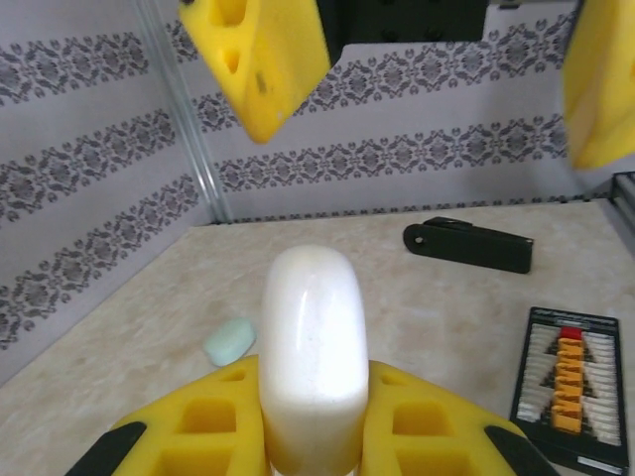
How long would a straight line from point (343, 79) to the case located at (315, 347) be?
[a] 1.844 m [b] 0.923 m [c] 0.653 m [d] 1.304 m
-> [c] 0.653 m
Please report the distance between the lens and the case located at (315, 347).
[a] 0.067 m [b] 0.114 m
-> [a] 0.067 m
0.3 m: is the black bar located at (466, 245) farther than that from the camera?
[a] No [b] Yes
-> [b] Yes
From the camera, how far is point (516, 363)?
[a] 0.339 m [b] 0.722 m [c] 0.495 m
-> [a] 0.339 m
